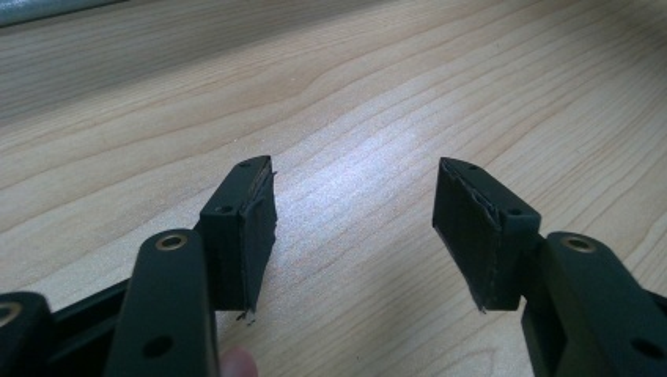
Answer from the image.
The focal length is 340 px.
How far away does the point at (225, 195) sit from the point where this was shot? 7.9 cm, roughly.
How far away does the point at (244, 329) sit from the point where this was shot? 10.5 cm, roughly.
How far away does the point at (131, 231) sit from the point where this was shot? 10.9 cm, roughly.
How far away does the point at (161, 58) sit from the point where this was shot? 14.0 cm, roughly.
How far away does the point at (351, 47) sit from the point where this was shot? 16.5 cm, roughly.
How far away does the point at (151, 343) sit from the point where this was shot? 4.8 cm, roughly.
